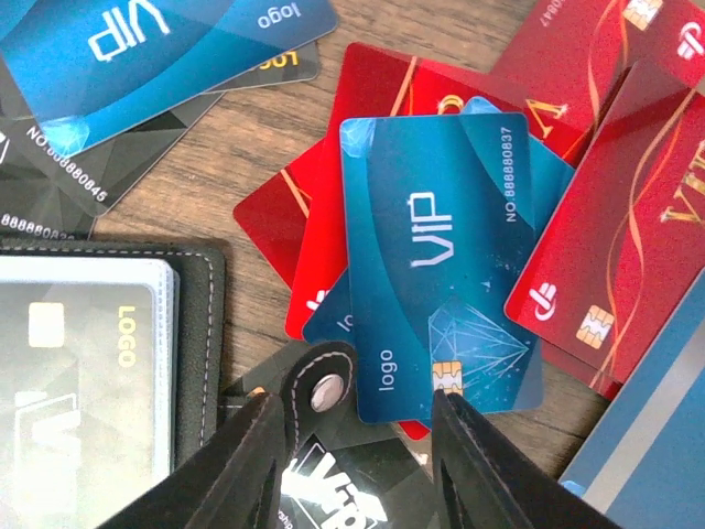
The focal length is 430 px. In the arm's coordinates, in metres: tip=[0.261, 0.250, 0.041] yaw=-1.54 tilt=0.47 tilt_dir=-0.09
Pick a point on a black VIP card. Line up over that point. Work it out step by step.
Black VIP card: pixel (297, 65)
Spot straight below the gripper: (351, 390)
Gap right in the image ~ -0.015 m
Gap up in the image ~ 0.091 m
Image right, in the arm's axes = (cos(yaw), sin(yaw)) = (cos(-1.54), sin(-1.54)) = (0.031, -1.000)
Image up, in the arm's axes = (-sin(yaw), cos(yaw)) = (1.000, 0.031)
Move = gap right * image right + gap up * image up = -0.015 * (0.031, -1.000) + 0.091 * (1.000, 0.031) = (0.091, 0.018) m
Goal = tip + move = (0.261, 0.250) + (0.091, 0.018) = (0.352, 0.268) m
Length of the move = sqrt(0.091**2 + 0.018**2) = 0.093 m
Lined up before the move (within 0.02 m)? 0.093 >= 0.02, so no
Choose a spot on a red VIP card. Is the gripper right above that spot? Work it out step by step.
Red VIP card: pixel (618, 256)
Spot straight below the gripper: (351, 390)
Gap right in the image ~ 0.078 m
Gap up in the image ~ 0.038 m
Image right, in the arm's axes = (cos(yaw), sin(yaw)) = (cos(-1.54), sin(-1.54)) = (0.031, -1.000)
Image up, in the arm's axes = (-sin(yaw), cos(yaw)) = (1.000, 0.031)
Move = gap right * image right + gap up * image up = 0.078 * (0.031, -1.000) + 0.038 * (1.000, 0.031) = (0.040, -0.077) m
Goal = tip + move = (0.261, 0.250) + (0.040, -0.077) = (0.301, 0.173) m
Length of the move = sqrt(0.040**2 + (-0.077)**2) = 0.087 m
Lined up (within 0.02 m)? 0.087 >= 0.02, so no
